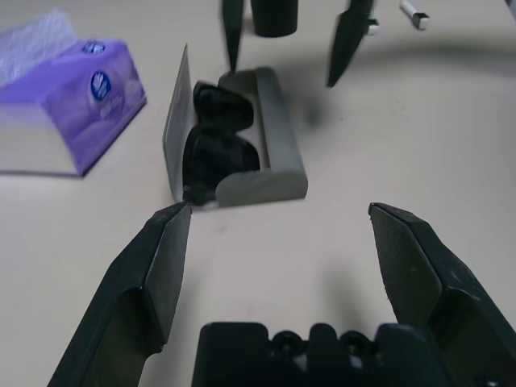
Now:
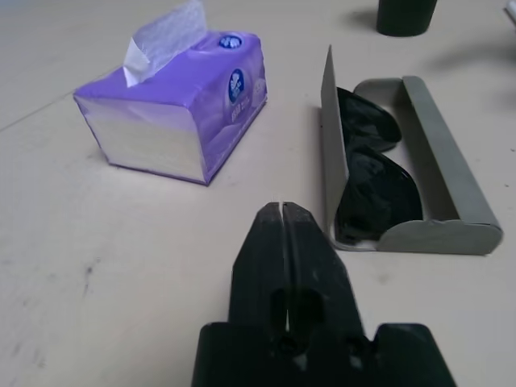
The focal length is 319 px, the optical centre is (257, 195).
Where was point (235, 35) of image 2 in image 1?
[100, 41]
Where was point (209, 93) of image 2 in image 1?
[67, 93]
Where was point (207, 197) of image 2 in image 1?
[80, 187]
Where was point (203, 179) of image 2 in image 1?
[76, 172]
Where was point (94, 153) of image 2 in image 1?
out of view
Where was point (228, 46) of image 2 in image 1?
[91, 51]
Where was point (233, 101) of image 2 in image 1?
[100, 99]
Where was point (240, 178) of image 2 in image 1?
[113, 168]
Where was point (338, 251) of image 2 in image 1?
[188, 213]
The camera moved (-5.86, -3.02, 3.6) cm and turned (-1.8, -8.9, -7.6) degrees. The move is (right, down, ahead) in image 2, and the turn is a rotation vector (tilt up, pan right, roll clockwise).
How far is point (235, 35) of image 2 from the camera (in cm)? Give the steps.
Match in image 1: (100, 41)
Lens distortion: small
With the camera's turn undone = (100, 41) rotated by (1.8, 8.9, 7.6) degrees = (176, 22)
Shift in x = 176 - 235 = -59 px
Pixels from centre = 176 - 257 = -81 px
Depth = (focal length × move right - pixels from centre × move ahead) / shift = (319 × (-5.86) - (-81) × 3.6) / (-59) = (-1869.34 - (-291.6)) / (-59) = -1577.74 / (-59) = 26.7 cm
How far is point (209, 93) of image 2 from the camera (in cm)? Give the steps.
Match in image 1: (67, 93)
Lens distortion: small
With the camera's turn undone = (67, 93) rotated by (1.8, 8.9, 7.6) degrees = (141, 70)
Shift in x = 141 - 209 = -68 px
Pixels from centre = 141 - 257 = -116 px
Depth = (focal length × move right - pixels from centre × move ahead) / shift = (319 × (-5.86) - (-116) × 3.6) / (-68) = (-1869.34 - (-417.6)) / (-68) = -1451.74 / (-68) = 21.3 cm
